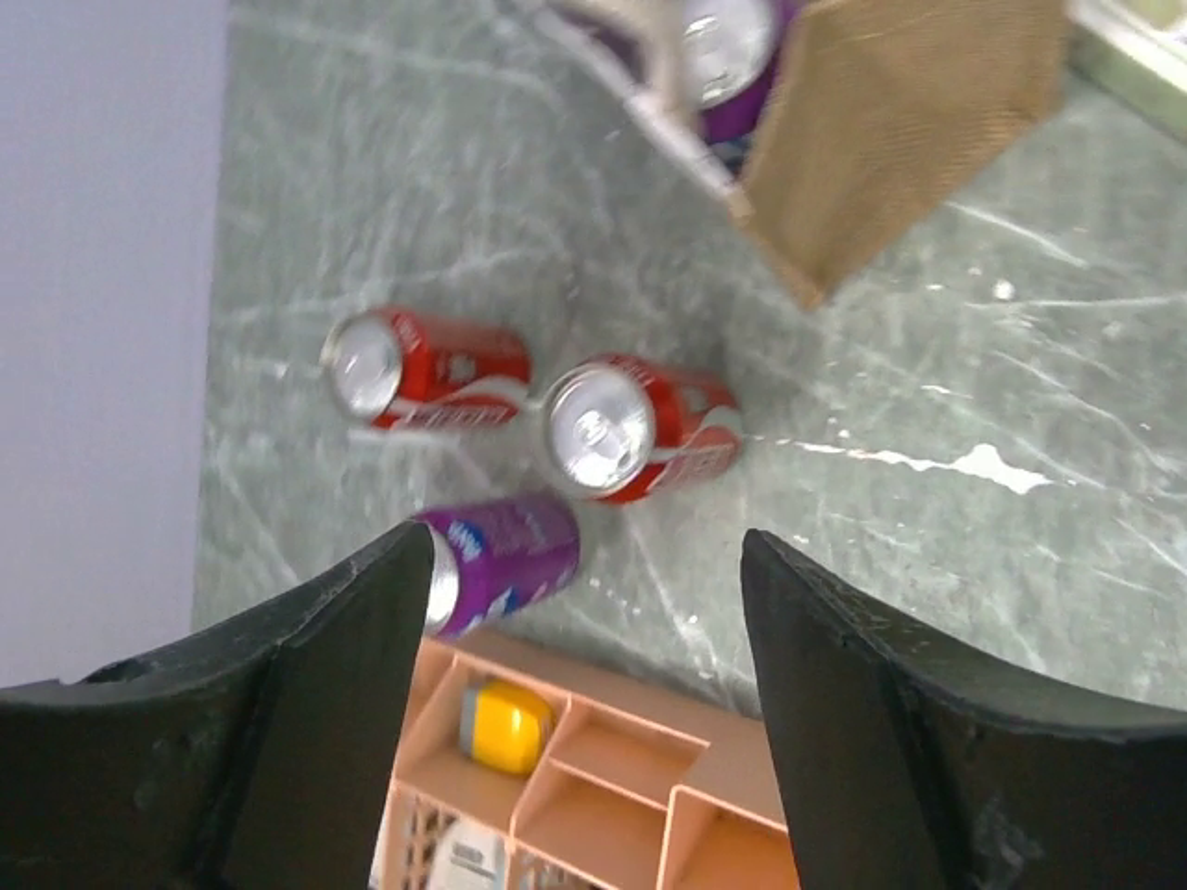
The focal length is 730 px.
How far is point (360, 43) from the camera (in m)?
0.507
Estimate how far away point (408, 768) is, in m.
0.407
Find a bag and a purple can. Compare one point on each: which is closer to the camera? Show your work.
Bag: pixel (909, 132), depth ≈ 29.4 cm
Purple can: pixel (501, 553), depth ≈ 36.3 cm
Comparison: 29.4 < 36.3
Closer to the camera: bag
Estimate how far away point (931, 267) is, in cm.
34.5
